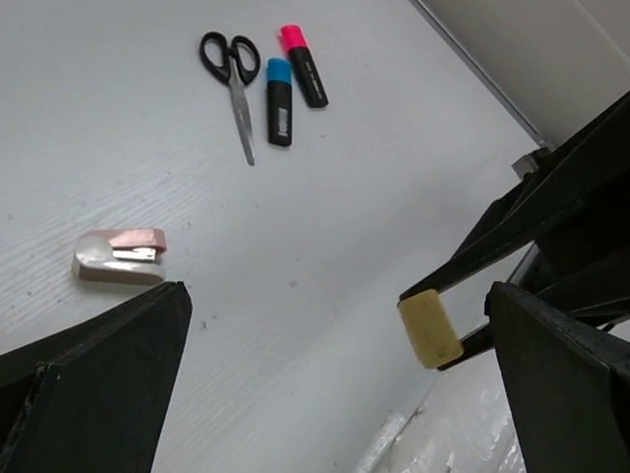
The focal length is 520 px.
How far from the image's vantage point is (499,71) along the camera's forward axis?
78.5 cm

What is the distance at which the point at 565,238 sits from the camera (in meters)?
0.159

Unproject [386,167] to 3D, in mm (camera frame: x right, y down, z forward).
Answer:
(81, -78, 577)

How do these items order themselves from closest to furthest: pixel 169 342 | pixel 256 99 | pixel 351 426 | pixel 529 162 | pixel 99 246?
pixel 169 342 → pixel 529 162 → pixel 99 246 → pixel 351 426 → pixel 256 99

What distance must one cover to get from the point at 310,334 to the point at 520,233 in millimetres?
312

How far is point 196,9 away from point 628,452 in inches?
23.04

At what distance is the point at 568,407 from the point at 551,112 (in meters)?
0.778

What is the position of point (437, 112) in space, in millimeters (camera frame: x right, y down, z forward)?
(161, -162, 661)

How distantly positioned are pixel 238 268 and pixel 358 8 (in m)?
0.428

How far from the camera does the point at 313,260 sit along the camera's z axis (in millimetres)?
484

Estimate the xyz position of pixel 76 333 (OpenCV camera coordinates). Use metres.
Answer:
(-0.048, 0.019, 0.107)

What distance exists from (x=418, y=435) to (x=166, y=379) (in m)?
0.365

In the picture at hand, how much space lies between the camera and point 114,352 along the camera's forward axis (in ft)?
0.359

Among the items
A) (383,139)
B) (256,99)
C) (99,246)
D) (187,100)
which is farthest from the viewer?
(383,139)

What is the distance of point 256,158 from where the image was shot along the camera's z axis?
50.7cm

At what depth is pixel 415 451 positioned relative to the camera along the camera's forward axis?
1.442ft

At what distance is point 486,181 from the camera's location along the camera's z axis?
64.1 centimetres

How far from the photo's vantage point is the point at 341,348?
1.499 feet

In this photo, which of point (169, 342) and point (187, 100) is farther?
point (187, 100)

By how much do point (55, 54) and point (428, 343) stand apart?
449mm

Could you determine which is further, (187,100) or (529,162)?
(187,100)

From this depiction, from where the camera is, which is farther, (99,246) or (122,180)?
(122,180)

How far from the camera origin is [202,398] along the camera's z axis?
15.44 inches
